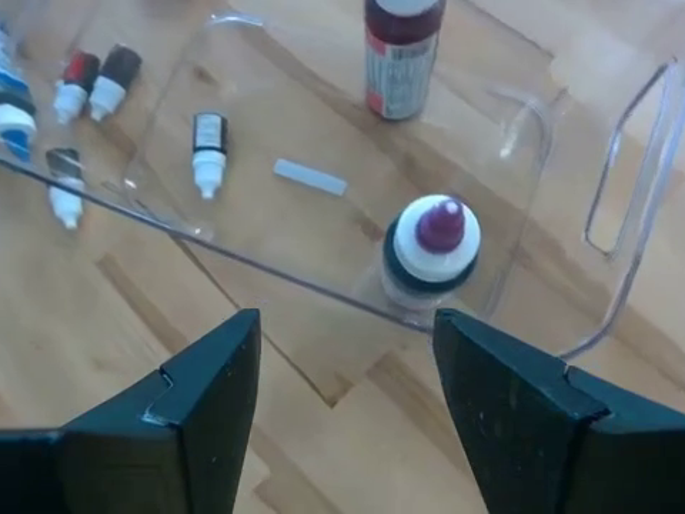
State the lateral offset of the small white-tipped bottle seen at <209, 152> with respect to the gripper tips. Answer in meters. 0.070m left.
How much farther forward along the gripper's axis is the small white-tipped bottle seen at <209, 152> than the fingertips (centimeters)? 17.0cm.
